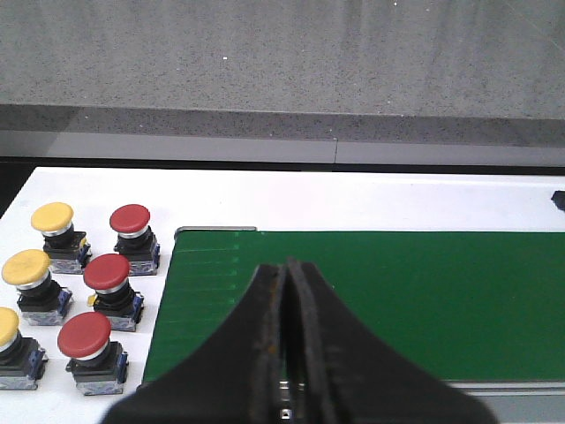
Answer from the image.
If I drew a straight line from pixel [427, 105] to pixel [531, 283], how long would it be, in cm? 27 centimeters
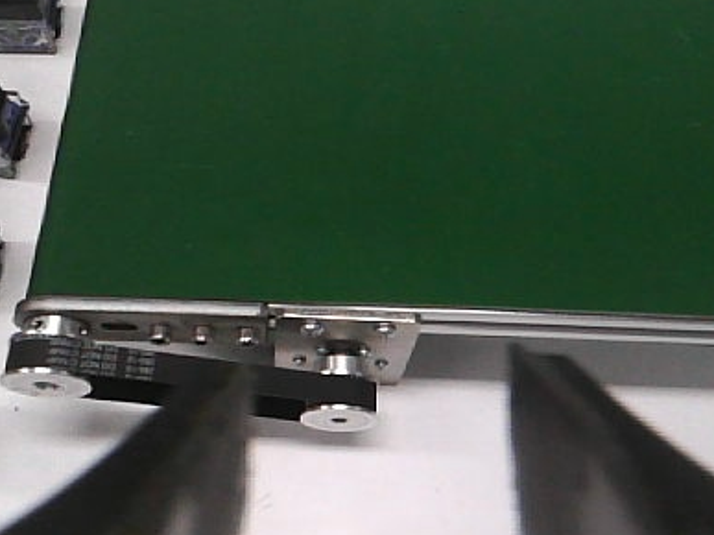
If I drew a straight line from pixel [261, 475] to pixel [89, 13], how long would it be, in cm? 19 centimeters
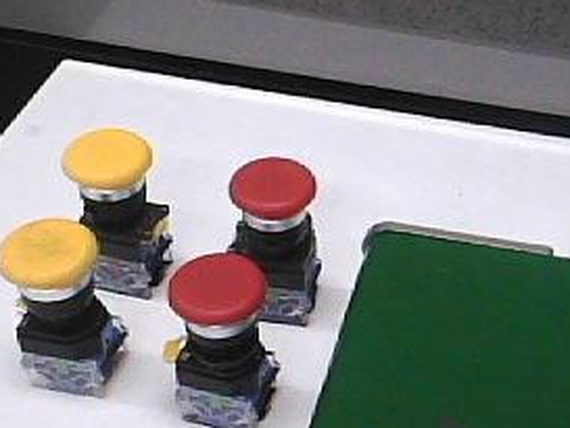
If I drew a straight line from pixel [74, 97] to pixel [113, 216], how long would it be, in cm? 18 centimeters
